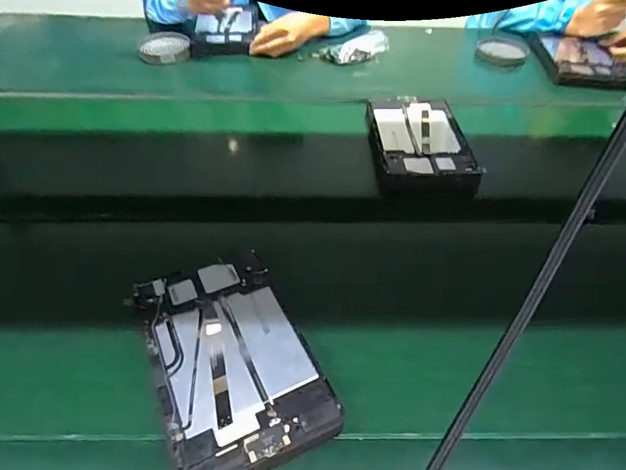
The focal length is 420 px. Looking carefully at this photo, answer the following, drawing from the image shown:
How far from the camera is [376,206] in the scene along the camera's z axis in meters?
0.661

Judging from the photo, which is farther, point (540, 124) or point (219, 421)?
point (540, 124)

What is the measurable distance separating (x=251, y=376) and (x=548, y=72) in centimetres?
92.0

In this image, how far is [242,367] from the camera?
420mm

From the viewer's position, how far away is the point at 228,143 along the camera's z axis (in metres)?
1.122

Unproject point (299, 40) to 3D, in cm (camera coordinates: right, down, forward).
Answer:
(-2.9, -41.9, 90.0)

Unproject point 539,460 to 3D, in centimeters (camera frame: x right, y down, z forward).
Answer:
(20.7, 20.7, 38.3)

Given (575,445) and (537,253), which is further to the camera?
(537,253)

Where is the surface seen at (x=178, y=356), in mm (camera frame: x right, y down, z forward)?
(-138, 125, 429)

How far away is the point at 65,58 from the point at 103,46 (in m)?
0.112

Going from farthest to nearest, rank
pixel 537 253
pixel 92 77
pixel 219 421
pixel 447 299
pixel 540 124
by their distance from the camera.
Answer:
1. pixel 92 77
2. pixel 540 124
3. pixel 447 299
4. pixel 537 253
5. pixel 219 421

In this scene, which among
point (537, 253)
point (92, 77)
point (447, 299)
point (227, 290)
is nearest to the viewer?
point (227, 290)

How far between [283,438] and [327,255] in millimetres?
339

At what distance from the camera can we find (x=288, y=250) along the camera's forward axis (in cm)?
66.9

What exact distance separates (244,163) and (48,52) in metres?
0.576

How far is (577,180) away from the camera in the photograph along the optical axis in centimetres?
87.8

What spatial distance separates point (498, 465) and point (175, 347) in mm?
331

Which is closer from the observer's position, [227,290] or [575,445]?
[575,445]

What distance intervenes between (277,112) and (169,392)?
821 millimetres

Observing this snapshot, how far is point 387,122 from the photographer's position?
0.742m

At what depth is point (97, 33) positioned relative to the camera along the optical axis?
1170 millimetres

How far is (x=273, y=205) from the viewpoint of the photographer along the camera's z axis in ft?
2.157

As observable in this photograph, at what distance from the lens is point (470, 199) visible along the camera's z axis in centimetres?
64.7
